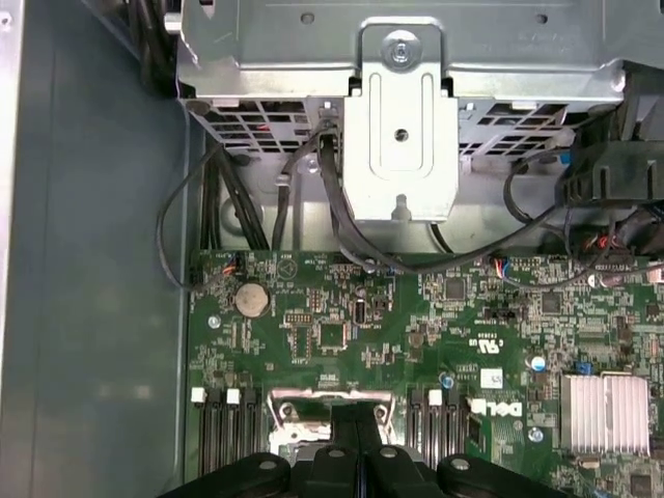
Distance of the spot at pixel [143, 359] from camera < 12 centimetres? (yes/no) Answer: no
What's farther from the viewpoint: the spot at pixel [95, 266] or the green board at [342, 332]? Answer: the green board at [342, 332]
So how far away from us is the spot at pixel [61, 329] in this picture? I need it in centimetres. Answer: 14.1 centimetres
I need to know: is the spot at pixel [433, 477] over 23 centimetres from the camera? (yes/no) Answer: no
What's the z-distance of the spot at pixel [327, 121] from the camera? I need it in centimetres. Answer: 20.5 centimetres
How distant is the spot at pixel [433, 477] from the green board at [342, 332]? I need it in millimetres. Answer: 153 millimetres
